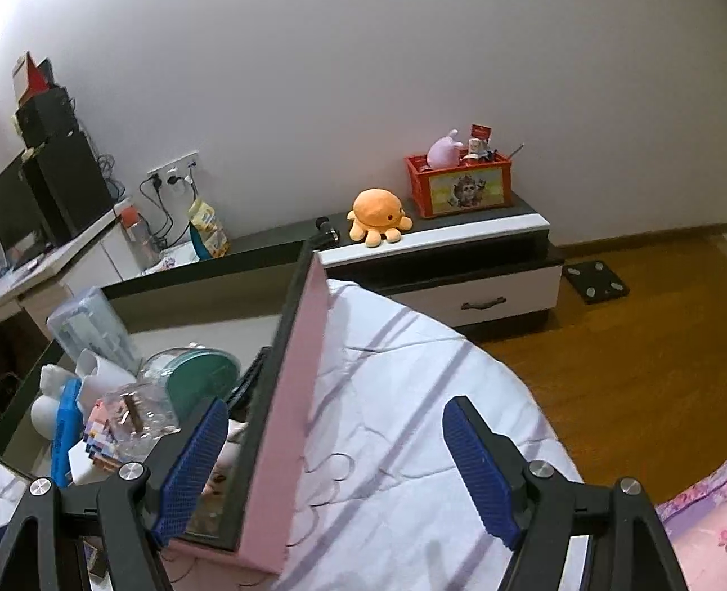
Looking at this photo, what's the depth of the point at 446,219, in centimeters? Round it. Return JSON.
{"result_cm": 107}

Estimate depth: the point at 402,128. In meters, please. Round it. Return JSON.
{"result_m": 1.13}

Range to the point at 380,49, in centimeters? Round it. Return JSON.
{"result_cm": 96}

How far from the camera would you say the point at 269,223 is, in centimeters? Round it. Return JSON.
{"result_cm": 131}

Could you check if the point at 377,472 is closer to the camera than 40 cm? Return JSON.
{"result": true}

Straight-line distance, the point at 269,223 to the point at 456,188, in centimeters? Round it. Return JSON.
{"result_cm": 72}

